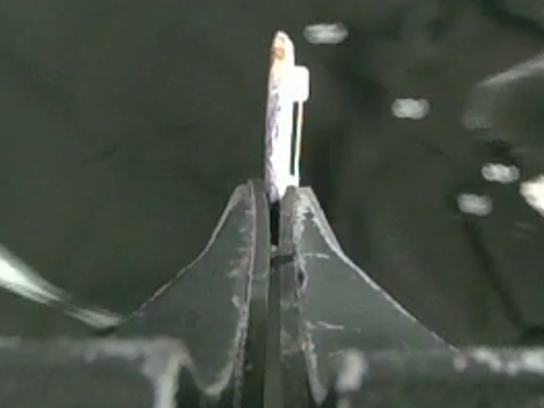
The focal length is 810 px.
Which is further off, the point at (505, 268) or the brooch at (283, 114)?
the point at (505, 268)

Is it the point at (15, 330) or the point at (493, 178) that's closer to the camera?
the point at (15, 330)

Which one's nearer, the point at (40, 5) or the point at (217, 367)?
the point at (217, 367)

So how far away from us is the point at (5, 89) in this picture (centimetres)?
approximately 37.2 cm

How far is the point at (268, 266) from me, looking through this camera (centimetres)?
approximately 10.7 cm

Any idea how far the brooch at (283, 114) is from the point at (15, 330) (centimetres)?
approximately 24.8 cm

